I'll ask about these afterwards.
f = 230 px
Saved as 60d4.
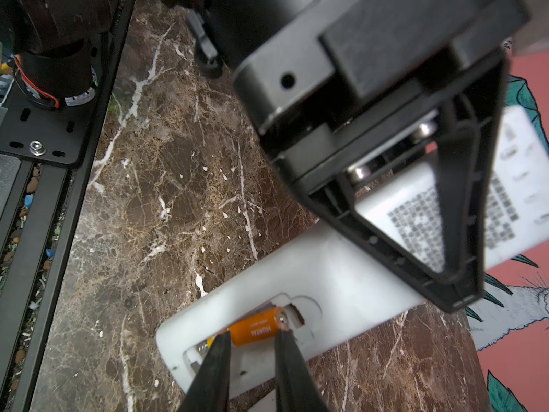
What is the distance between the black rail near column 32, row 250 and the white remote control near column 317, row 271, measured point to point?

roughly 27.3 centimetres

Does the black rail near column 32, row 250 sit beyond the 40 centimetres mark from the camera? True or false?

false

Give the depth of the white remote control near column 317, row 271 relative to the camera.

roughly 10.0 centimetres

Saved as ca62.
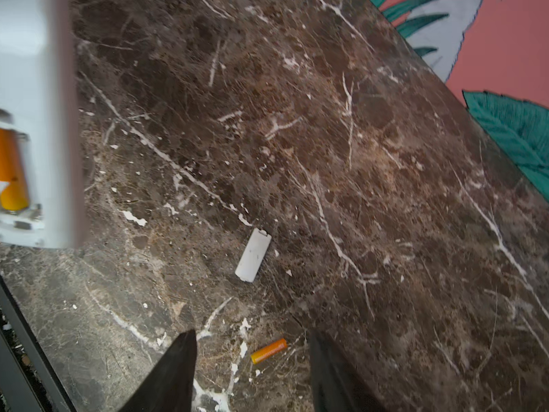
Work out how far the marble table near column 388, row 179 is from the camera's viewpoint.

roughly 38.1 centimetres

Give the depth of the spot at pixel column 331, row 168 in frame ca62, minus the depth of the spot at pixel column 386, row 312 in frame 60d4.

25.7 centimetres

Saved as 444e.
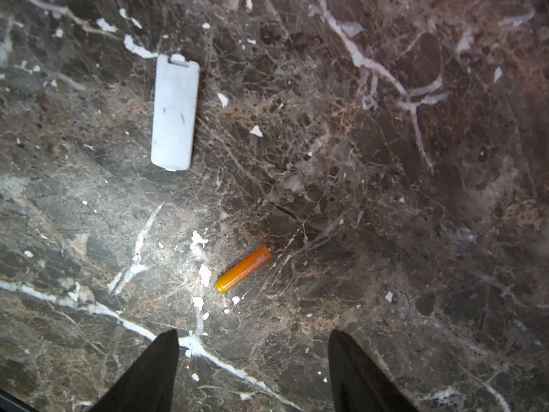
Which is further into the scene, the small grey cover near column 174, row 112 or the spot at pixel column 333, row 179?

the spot at pixel column 333, row 179

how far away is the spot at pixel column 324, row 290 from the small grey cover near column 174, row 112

roughly 15.3 centimetres

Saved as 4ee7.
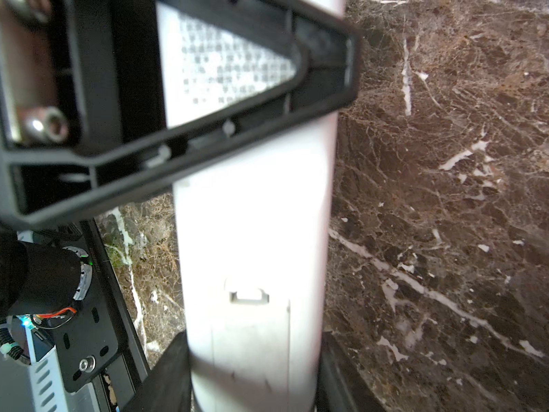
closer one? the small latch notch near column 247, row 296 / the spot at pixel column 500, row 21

the small latch notch near column 247, row 296

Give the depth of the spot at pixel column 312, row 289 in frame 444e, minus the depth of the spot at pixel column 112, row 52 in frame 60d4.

-13.5 centimetres

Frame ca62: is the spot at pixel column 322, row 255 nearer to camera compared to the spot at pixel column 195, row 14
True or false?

true

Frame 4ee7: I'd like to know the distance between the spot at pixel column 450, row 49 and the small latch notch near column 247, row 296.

roughly 29.1 centimetres

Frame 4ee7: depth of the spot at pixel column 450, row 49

roughly 23.8 centimetres

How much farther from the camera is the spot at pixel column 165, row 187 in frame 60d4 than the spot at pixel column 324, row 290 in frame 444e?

11.1 centimetres

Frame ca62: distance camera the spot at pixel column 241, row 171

roughly 31.9 centimetres

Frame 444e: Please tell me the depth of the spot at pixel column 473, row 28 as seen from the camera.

roughly 16.6 centimetres

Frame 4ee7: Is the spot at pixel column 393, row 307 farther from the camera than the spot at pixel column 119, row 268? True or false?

false

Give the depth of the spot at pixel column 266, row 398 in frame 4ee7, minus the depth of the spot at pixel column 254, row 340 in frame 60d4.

-3.0 centimetres

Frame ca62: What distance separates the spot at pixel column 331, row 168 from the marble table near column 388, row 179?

roughly 9.5 centimetres

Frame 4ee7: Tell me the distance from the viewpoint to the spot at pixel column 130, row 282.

roughly 23.0 centimetres

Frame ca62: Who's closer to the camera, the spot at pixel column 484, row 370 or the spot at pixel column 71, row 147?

the spot at pixel column 71, row 147

